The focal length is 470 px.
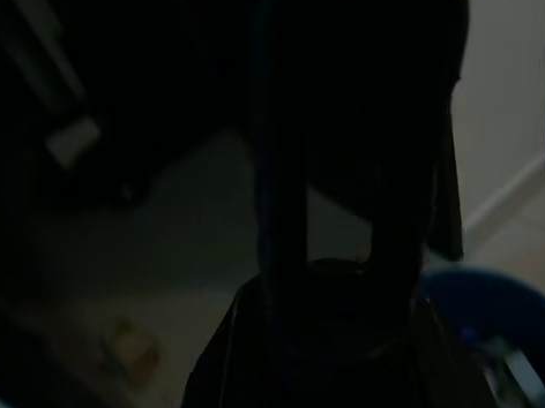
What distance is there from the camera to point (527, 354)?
2.342 feet

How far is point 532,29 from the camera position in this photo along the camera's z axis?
89.6cm

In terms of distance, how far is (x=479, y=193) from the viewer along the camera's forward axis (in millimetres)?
1000

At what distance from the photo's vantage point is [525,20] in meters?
0.876

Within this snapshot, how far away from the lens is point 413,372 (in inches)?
2.69

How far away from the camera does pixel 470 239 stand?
1.036 meters

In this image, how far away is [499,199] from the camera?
1.043 m

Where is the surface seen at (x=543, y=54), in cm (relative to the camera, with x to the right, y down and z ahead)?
(55.6, -30.7, 94.4)

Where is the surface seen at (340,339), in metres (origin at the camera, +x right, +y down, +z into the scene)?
(0.010, 0.019, 0.066)

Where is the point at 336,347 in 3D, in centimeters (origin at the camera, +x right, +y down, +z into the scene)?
(0.9, 2.0, 6.6)

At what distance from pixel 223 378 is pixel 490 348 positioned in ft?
2.531

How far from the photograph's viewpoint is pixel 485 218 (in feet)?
3.401

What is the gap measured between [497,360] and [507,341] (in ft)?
0.147

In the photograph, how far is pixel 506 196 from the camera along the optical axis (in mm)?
1052
